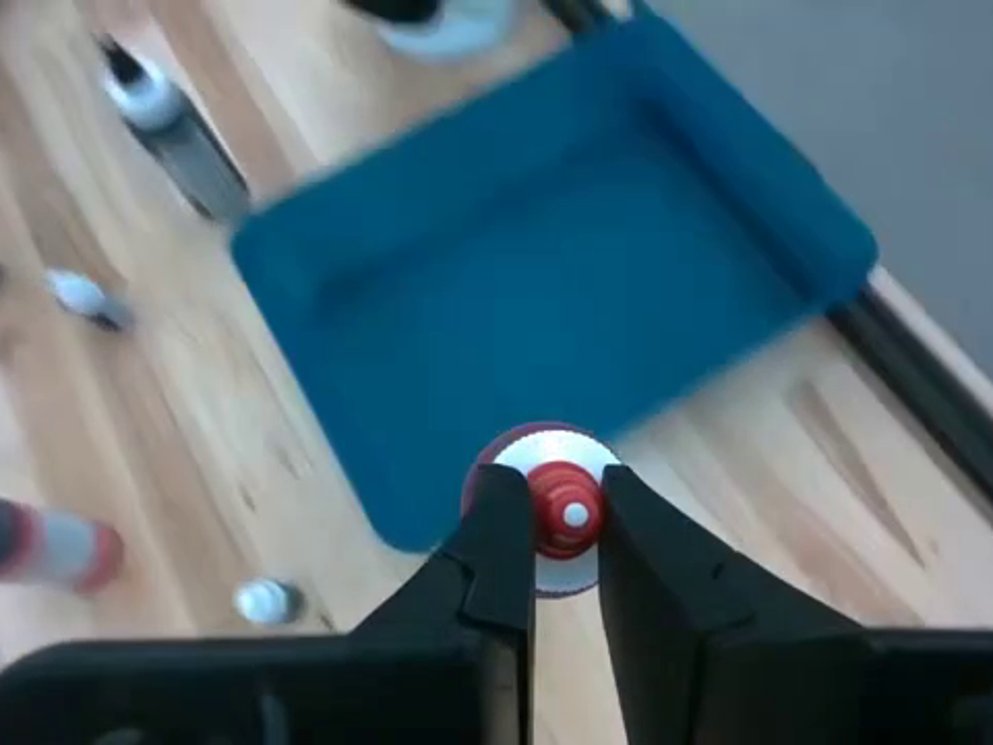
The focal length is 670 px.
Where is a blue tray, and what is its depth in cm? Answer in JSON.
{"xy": [592, 234], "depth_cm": 38.3}
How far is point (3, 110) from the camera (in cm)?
44.2
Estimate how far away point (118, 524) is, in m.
0.342
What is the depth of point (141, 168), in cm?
41.9
